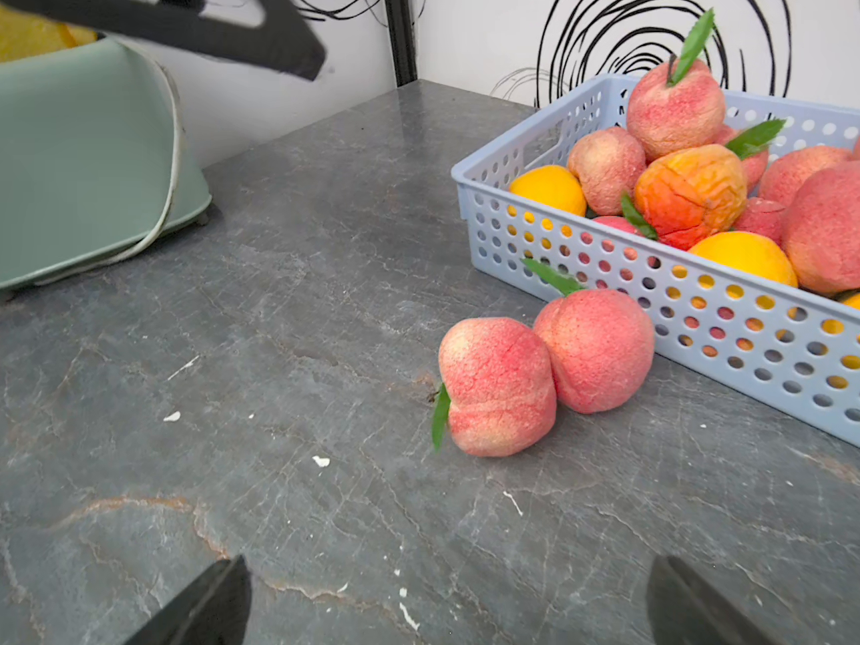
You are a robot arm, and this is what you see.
If the photo is trimmed a little at a time from the top, which of the green leaf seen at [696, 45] or the pink peach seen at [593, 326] gets cut off first? Answer: the green leaf
If the gripper must move toward the green leaf, should it shift left or right in this view? Answer: right
